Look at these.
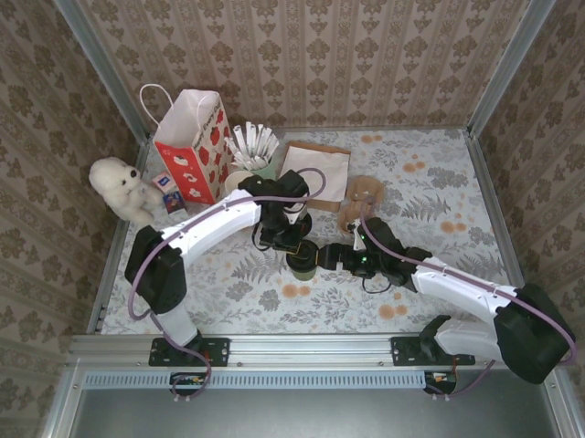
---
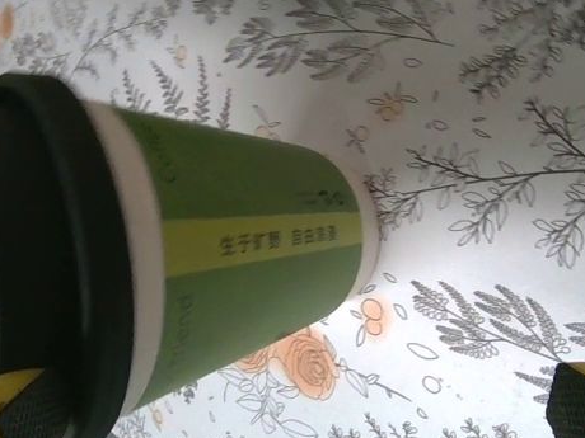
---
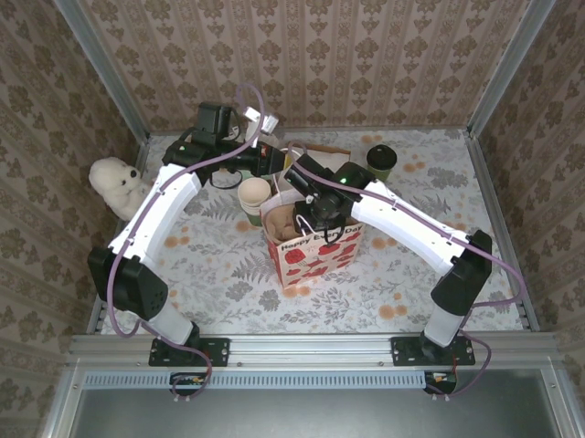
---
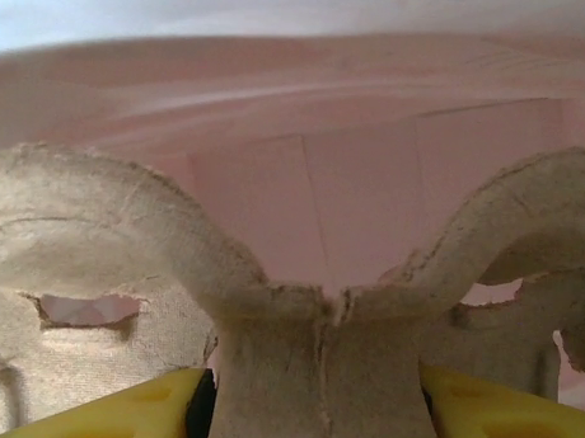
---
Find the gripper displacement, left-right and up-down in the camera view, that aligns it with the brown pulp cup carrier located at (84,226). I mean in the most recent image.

3.8 cm left, then 3.2 cm up

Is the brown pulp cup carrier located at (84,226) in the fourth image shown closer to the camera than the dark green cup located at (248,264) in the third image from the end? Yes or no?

yes

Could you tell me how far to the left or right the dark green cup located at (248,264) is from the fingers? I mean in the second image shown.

1.4 cm left

